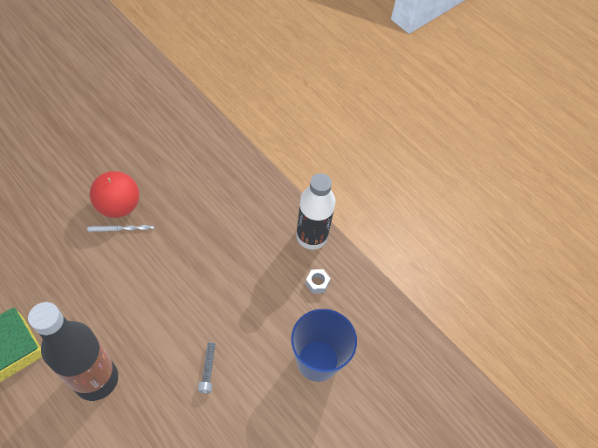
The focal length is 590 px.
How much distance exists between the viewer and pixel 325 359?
84.3 centimetres

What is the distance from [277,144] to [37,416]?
133.9cm

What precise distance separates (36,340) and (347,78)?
159.8 cm

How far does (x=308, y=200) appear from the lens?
0.84 meters

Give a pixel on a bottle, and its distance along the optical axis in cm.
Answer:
[73,353], 66.9 cm

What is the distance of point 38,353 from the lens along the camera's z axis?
80.9 cm

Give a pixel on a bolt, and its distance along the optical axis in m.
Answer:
(207,369), 0.815 m

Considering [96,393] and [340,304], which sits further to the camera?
[340,304]

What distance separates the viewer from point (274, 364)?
83.8cm

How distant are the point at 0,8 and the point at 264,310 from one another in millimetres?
805

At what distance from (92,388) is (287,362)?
0.854 ft

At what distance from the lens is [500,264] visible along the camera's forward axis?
1.81 metres

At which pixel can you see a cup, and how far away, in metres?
[323,343], 0.855 metres

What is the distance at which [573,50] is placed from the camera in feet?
7.63

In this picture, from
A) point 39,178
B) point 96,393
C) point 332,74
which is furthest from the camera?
point 332,74

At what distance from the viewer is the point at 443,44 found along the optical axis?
7.521ft

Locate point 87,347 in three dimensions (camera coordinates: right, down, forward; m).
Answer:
(-0.242, 0.142, 0.684)

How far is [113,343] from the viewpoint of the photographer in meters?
0.84

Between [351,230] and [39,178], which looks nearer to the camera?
[39,178]

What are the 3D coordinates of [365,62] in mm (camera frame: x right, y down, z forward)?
(248, -604, 2212)
